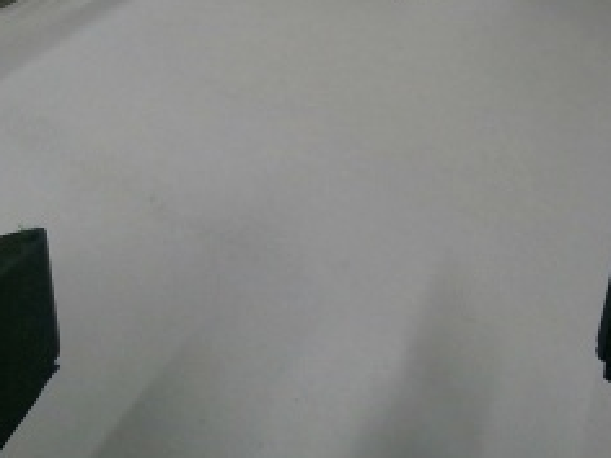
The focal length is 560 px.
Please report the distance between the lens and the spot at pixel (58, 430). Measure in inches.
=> Roughly 4.3 inches.
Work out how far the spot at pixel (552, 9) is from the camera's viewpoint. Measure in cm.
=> Roughly 26.4 centimeters.
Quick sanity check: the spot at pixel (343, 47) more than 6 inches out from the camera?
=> Yep.
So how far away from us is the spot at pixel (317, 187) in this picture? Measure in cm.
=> Roughly 16.4 centimeters.
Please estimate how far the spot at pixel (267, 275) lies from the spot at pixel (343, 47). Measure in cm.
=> Roughly 11.0 centimeters.
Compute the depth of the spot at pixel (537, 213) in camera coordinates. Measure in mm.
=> Roughly 174 millimeters.
